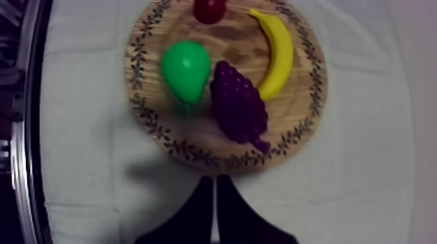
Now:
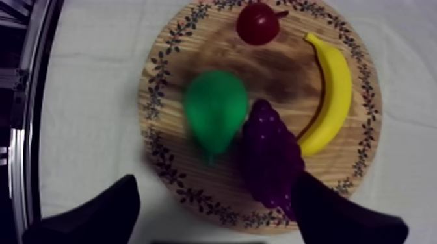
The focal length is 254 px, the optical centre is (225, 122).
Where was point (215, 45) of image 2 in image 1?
[179, 28]
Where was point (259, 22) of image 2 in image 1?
[209, 4]
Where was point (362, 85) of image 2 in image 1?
[302, 43]
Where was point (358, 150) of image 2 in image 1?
[311, 94]
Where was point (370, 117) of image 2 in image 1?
[315, 66]
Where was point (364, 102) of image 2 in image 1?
[307, 55]
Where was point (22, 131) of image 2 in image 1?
[22, 122]
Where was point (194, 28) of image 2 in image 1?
[161, 17]
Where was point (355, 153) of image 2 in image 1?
[308, 96]
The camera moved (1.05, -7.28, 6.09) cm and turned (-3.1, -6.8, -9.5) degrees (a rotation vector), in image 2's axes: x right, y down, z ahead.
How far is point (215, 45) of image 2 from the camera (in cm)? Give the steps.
Match in image 1: (179, 28)
Lens distortion: too large to triangulate
Depth by eye ≈ 27.5 cm
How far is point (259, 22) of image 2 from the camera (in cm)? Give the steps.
Match in image 1: (209, 4)
Lens distortion: too large to triangulate
Depth by eye ≈ 24.4 cm
